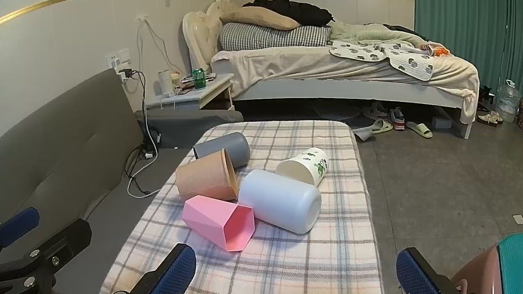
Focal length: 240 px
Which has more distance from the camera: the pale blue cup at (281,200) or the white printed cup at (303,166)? the white printed cup
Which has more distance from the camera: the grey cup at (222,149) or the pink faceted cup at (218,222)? the grey cup
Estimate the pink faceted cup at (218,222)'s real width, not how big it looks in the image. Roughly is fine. 2 in
